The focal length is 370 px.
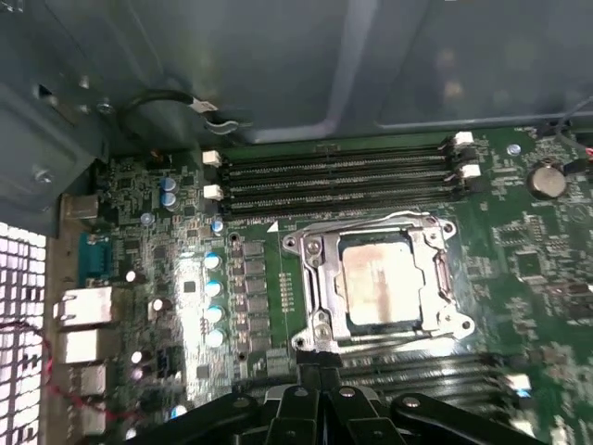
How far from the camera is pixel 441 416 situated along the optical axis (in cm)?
10.1

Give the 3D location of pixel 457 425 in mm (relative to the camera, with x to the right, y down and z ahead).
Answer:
(44, 53, 97)

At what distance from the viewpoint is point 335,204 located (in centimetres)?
22.0

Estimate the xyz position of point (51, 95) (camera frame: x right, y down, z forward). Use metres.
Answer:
(-0.094, -0.051, 0.139)

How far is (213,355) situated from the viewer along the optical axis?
20.2 centimetres

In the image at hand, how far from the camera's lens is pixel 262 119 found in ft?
0.680

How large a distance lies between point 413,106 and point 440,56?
1.70 inches

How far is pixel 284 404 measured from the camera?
0.105 meters

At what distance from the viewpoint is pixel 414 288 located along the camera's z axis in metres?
0.206

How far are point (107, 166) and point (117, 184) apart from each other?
0.54 inches

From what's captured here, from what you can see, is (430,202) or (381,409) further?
(430,202)

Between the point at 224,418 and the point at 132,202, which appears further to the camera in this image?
the point at 132,202

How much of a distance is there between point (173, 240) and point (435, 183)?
161 mm

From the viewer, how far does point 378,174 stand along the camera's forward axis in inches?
8.87

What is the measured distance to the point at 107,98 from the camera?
0.551ft

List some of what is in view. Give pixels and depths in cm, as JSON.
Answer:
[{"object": "cpu", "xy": [379, 288], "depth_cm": 20.5}, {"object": "green motherboard", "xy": [519, 269], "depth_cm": 21.8}]

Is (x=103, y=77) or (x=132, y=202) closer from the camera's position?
(x=103, y=77)
